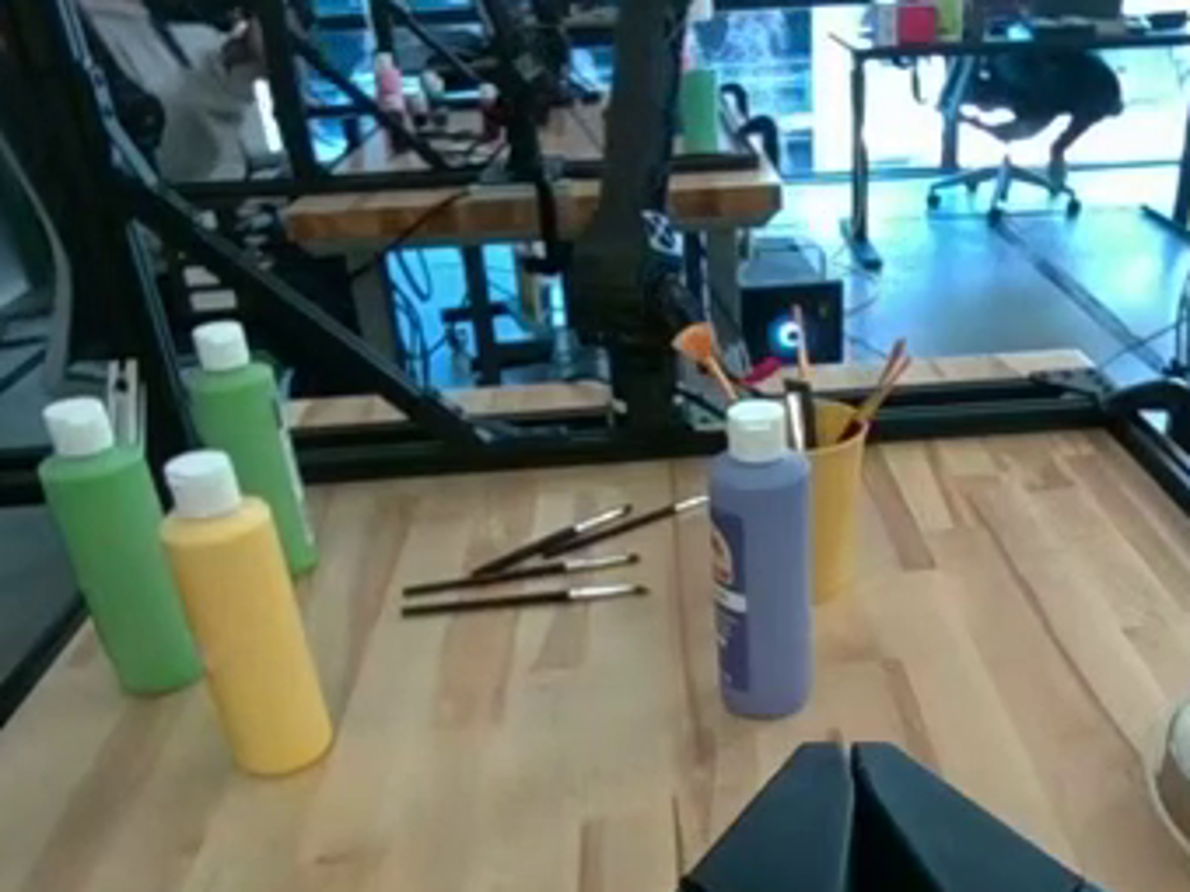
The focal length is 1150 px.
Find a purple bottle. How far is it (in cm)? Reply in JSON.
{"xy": [761, 498], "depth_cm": 52.6}
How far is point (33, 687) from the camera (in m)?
0.65
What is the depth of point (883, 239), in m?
4.37
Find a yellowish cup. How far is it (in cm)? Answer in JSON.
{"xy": [841, 456], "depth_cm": 63.6}
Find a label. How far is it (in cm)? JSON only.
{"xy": [733, 613], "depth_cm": 57.0}
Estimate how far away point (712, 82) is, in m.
1.88
